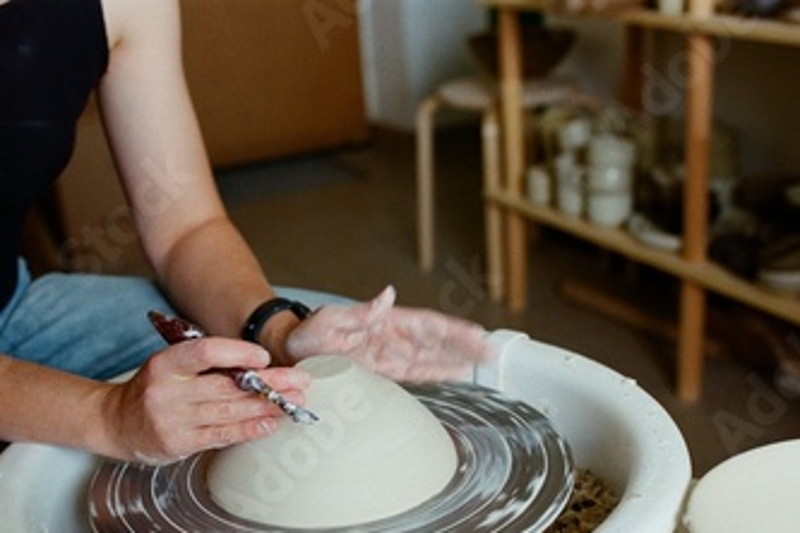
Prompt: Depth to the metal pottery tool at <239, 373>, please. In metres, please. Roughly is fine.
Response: Estimated at 1.2 m.

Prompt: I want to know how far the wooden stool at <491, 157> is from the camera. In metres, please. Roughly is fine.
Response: About 3.1 m.

